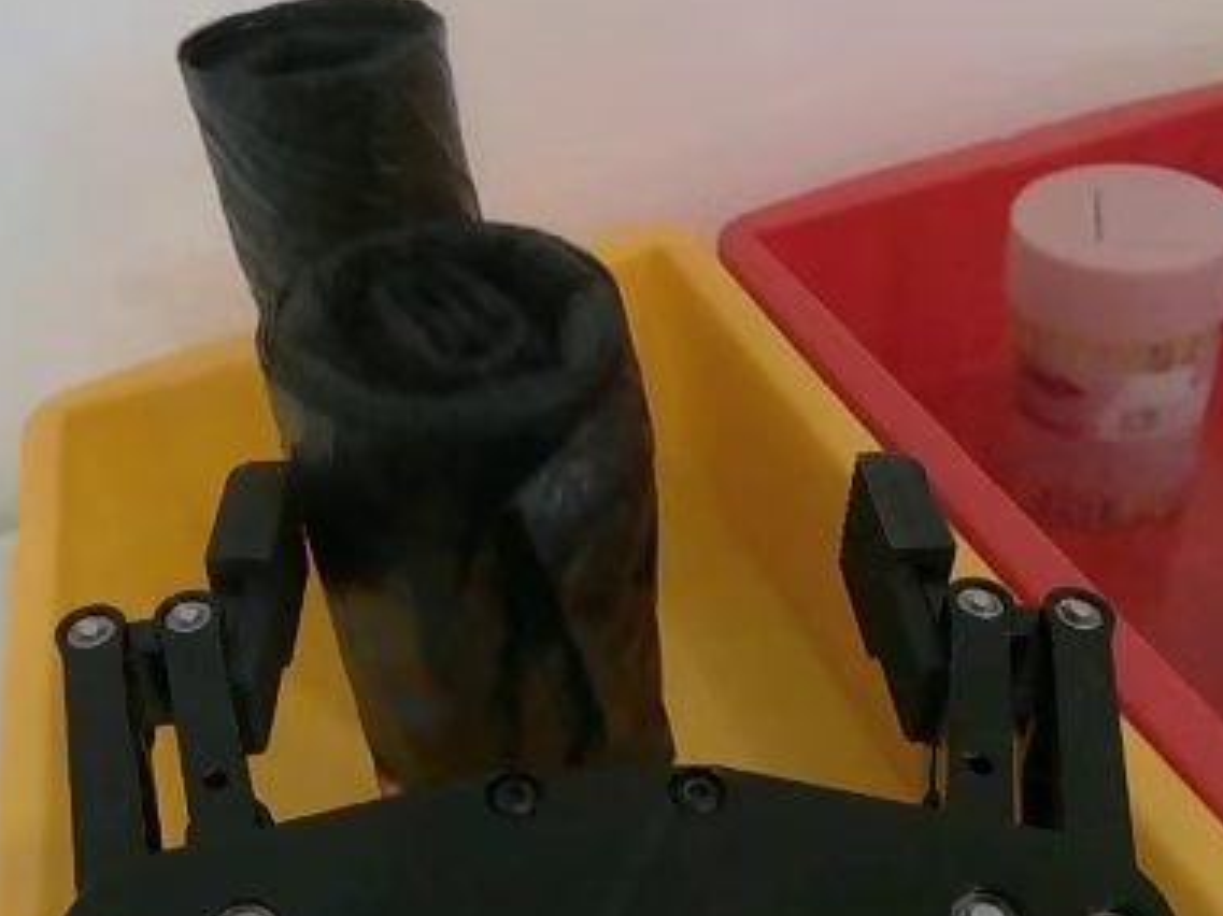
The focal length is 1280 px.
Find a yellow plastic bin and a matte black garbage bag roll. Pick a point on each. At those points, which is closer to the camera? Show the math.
Yellow plastic bin: at (130, 456), depth ≈ 34.9 cm
Matte black garbage bag roll: at (324, 98), depth ≈ 21.2 cm
Depths: 21.2 < 34.9
Closer to the camera: matte black garbage bag roll
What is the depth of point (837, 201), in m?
0.368
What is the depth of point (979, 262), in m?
0.385
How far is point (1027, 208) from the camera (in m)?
0.318
